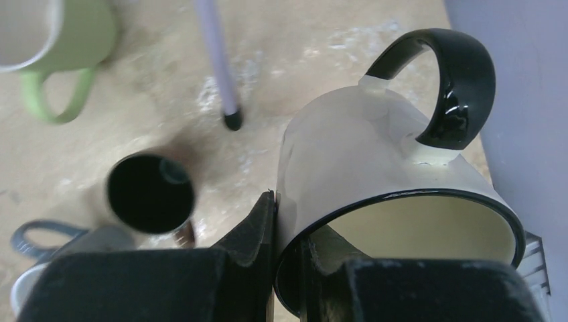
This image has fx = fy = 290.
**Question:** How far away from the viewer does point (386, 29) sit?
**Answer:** 29 cm

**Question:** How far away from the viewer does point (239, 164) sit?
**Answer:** 31 cm

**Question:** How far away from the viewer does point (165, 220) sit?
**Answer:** 24 cm

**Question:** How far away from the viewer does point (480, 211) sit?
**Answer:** 10 cm

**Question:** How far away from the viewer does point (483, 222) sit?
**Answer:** 10 cm

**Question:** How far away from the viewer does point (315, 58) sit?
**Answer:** 29 cm

